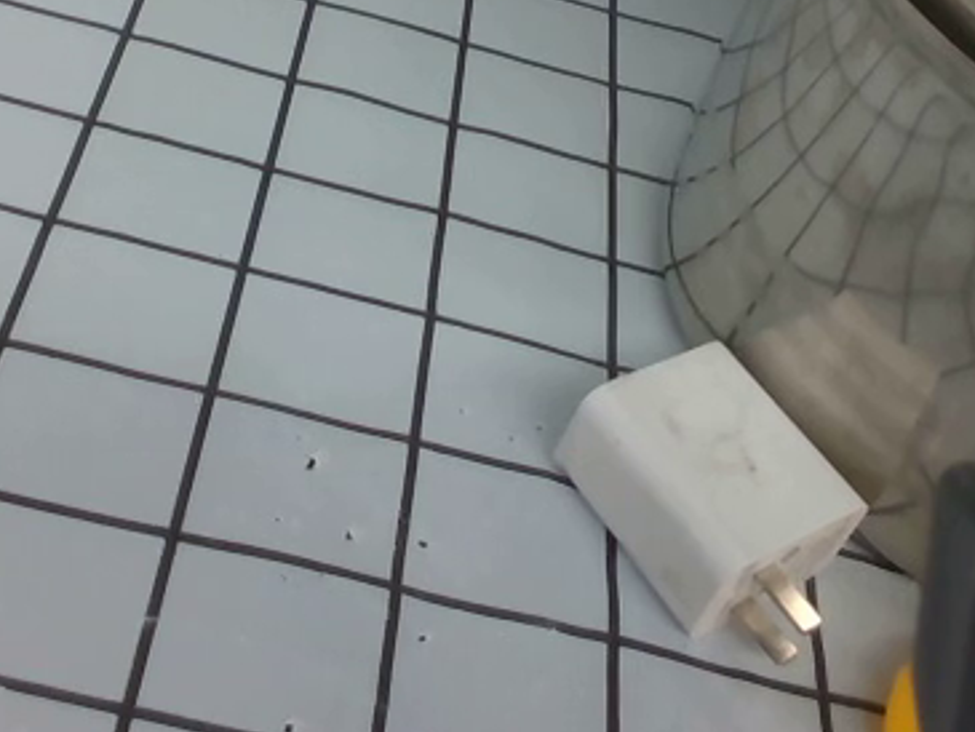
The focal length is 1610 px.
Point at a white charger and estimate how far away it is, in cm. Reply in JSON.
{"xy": [714, 484], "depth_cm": 36.5}
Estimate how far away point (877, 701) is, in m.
0.366
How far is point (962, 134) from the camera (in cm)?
33.6
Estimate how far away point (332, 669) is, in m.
0.336
